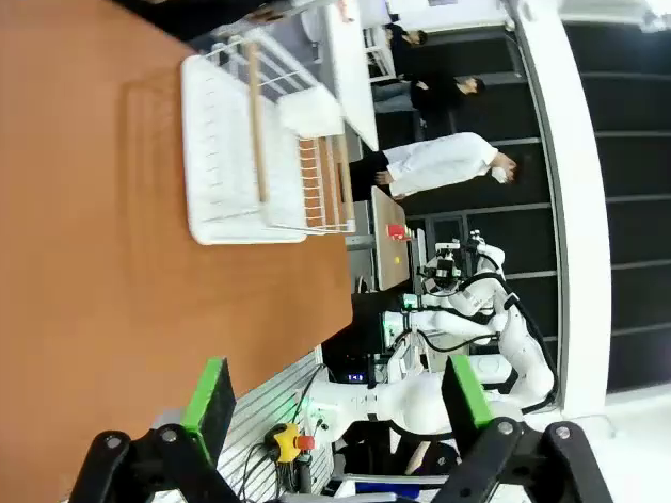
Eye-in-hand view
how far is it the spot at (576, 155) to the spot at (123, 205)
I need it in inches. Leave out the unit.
170.5
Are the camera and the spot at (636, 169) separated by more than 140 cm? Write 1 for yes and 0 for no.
1
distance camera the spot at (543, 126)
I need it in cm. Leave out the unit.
376.8
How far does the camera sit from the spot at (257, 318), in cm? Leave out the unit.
69.2
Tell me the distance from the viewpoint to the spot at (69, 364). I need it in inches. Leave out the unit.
12.3
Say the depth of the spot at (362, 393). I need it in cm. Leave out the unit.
100.5
